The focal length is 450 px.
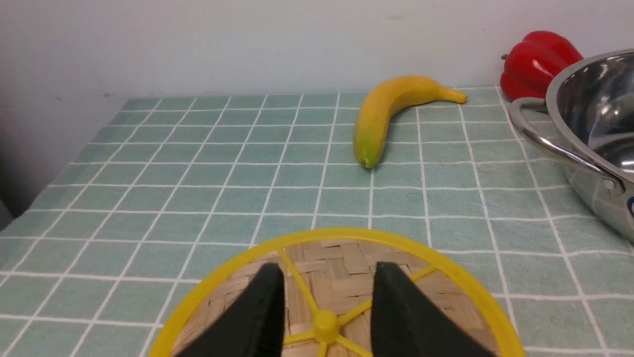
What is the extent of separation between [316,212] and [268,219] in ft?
0.12

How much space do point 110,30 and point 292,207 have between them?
309 millimetres

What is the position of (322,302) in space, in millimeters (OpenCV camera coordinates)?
(2, 72, 273)

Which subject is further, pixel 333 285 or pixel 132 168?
pixel 132 168

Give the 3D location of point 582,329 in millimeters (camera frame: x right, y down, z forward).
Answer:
(151, 83, 257)

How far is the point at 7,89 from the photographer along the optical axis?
0.55 m

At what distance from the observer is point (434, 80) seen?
19.28 inches

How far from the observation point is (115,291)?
30.2 centimetres

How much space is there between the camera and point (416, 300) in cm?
9.3

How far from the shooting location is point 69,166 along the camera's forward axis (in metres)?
0.43

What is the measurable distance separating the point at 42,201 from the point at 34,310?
0.407 ft

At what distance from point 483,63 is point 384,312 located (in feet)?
1.51

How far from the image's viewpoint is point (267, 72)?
1.687ft

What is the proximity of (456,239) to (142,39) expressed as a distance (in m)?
0.40

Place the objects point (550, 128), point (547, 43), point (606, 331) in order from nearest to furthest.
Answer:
point (606, 331) → point (550, 128) → point (547, 43)

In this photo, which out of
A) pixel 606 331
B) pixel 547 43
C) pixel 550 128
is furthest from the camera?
pixel 547 43

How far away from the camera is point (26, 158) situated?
609 millimetres

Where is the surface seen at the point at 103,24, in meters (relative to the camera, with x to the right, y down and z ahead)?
(-0.233, -0.174, 0.488)

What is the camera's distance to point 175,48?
19.76 inches

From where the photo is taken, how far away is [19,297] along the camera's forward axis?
303 mm

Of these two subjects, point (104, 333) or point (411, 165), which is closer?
point (104, 333)

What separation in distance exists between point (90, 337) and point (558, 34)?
50.5 centimetres
